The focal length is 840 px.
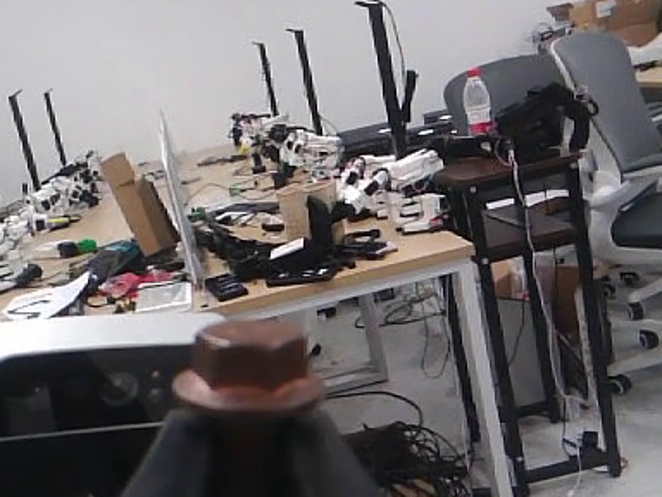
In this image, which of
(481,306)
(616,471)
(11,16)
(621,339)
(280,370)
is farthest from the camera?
(11,16)

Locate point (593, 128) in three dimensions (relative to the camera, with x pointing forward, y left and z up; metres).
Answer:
(2.411, -0.716, 0.329)

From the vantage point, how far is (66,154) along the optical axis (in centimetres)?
447.0

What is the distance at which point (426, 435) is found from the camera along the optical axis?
224.9cm

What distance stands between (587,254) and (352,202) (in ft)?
2.057

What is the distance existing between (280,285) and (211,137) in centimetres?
290.6

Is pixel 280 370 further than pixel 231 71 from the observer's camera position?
No

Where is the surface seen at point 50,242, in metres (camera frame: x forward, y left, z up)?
(2.800, 0.954, 0.020)

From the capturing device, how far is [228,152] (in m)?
4.451

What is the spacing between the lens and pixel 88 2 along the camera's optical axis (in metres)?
4.301

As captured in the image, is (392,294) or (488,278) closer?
(488,278)

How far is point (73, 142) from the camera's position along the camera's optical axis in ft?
14.713

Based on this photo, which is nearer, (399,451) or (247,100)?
(399,451)

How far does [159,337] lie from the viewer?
215 mm

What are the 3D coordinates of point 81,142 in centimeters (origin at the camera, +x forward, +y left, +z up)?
(449.5, 135.8, 58.0)

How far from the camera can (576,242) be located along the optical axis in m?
2.171

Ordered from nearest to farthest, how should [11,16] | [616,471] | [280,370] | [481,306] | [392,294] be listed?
[280,370] → [481,306] → [616,471] → [392,294] → [11,16]

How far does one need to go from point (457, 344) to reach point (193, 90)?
2601 millimetres

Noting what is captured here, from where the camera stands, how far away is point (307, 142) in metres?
3.148

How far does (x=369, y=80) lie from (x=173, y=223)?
2563 mm

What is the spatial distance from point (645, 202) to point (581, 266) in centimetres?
63.3

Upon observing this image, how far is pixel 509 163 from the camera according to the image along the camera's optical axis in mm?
2059

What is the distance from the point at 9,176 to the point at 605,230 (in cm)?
323.2
